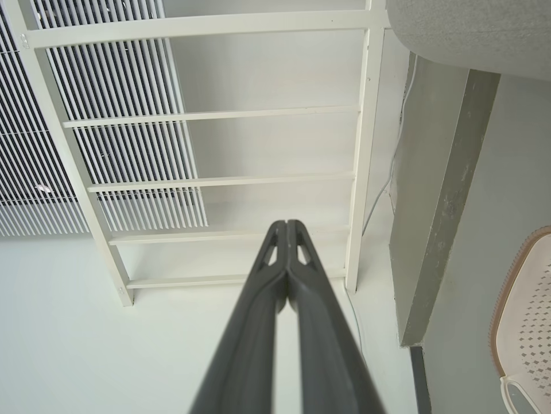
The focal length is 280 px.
<question>I want to know how far the spot at x=516, y=187 is from the camera.
A) 21.9 inches
B) 11.4 inches</question>
<answer>A)</answer>
<question>Tell me: the spot at x=486, y=347 or the spot at x=135, y=297, which is nearer the camera?
A) the spot at x=486, y=347
B) the spot at x=135, y=297</question>
<answer>A)</answer>
<question>Tell me if the spot at x=33, y=283 is nearer to the camera than 30 inches.
A) No
B) Yes</question>
<answer>A)</answer>
